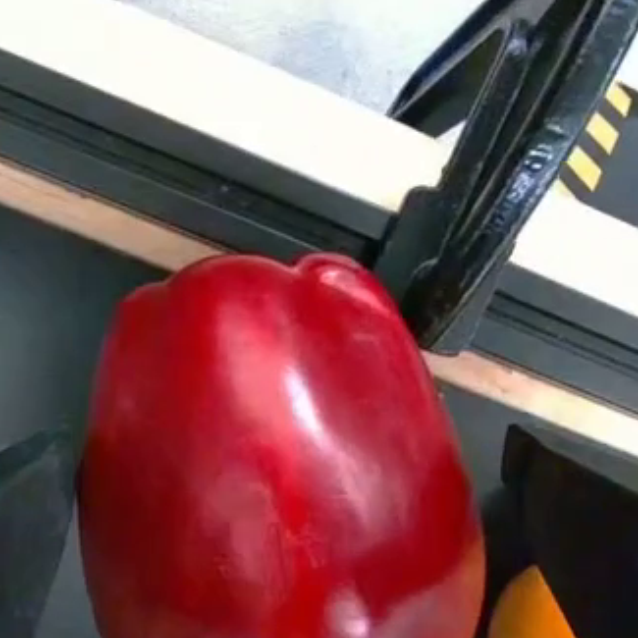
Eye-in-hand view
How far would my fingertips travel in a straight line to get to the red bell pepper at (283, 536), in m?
0.024 meters.
